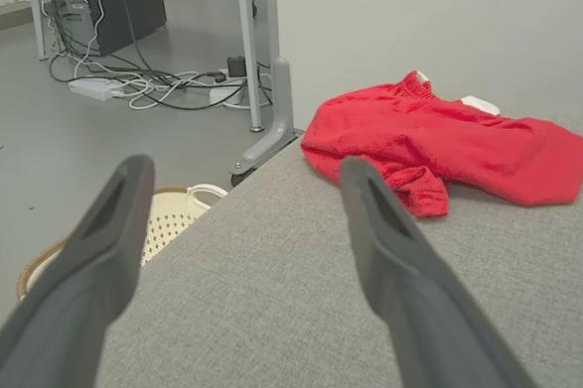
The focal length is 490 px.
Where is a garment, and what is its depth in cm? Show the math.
Pixel: (451, 142)
Opposite edges: (320, 107), (572, 202)
Size in pixels = √((572 - 320)² + (202 - 107)²) = 269 px
True size ≈ 20.4 cm
Distance from the camera = focal length × true size / size in pixels = 490 × 20.4 / 269 = 37.2 cm
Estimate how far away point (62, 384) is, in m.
0.064
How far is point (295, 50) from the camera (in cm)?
102.3
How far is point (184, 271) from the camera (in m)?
0.324
